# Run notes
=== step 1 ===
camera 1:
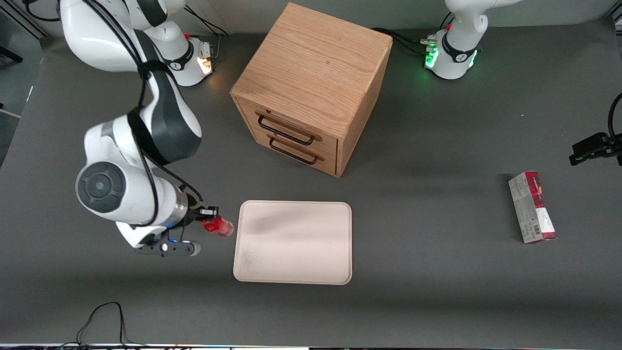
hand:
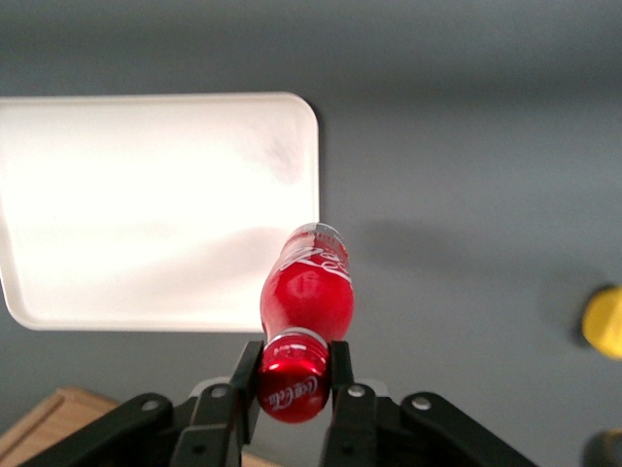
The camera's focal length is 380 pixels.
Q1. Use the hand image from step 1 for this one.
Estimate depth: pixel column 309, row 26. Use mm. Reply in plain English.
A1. The distance from the camera to pixel column 309, row 26 is 376 millimeters.

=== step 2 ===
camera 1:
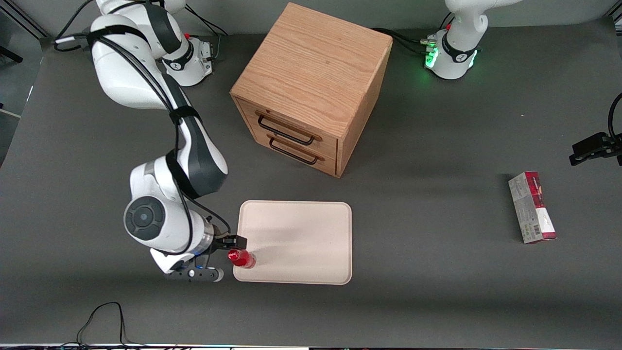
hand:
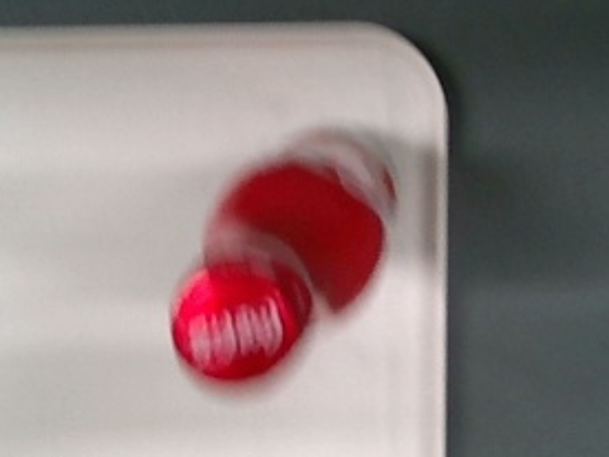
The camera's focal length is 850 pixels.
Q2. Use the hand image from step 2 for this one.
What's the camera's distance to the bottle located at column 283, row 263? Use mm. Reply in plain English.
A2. Measured from the camera, the bottle located at column 283, row 263 is 187 millimeters away.

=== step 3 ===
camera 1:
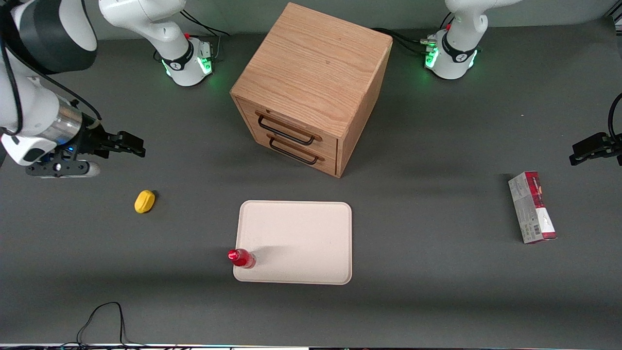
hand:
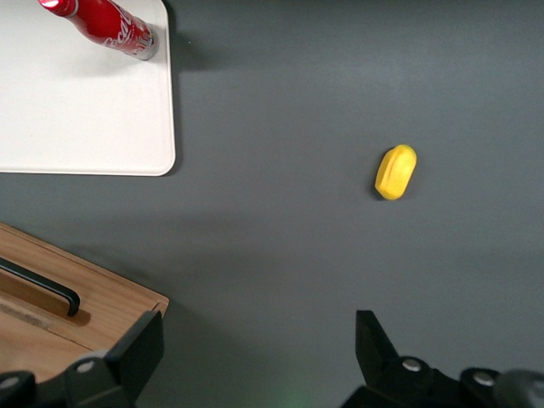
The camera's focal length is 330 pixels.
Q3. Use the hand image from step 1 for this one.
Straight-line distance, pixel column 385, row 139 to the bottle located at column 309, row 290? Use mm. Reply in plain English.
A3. Pixel column 385, row 139 and the bottle located at column 309, row 290 are 261 millimeters apart.

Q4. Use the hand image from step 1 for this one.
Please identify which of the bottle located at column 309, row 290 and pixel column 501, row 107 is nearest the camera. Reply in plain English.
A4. Of the bottle located at column 309, row 290 and pixel column 501, row 107, nearest the camera position is the bottle located at column 309, row 290.

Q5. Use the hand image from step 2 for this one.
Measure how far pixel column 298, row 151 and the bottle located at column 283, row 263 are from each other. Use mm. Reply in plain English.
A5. Between pixel column 298, row 151 and the bottle located at column 283, row 263, the distance is 165 millimeters.

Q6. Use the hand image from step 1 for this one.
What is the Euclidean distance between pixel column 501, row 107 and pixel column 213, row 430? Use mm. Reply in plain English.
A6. Measured point to point, pixel column 501, row 107 and pixel column 213, row 430 are 416 millimeters apart.

